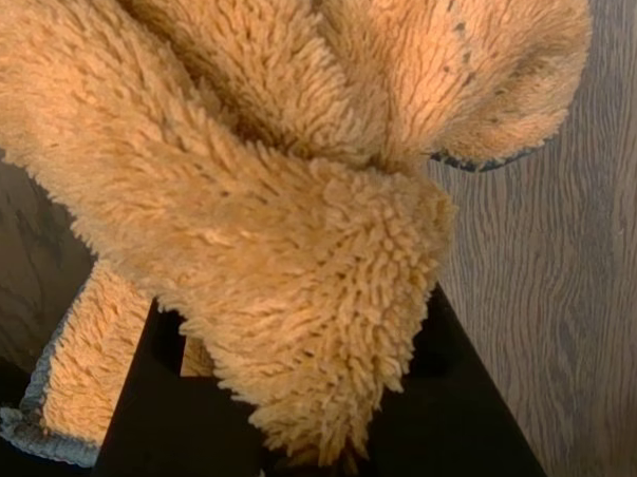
1. What is the true 3D distance from the point at (501, 320) to the point at (621, 49), in metres?
About 0.211 m.
2. Range to the point at (560, 376), in metres?
0.575 m, roughly.
3. If you measured from the camera, would the point at (580, 130) or the point at (581, 416) be closer?
The point at (580, 130), it seems.
4. Can you see whether the point at (621, 49) or the point at (516, 369) is farther from the camera?
The point at (516, 369) is farther.
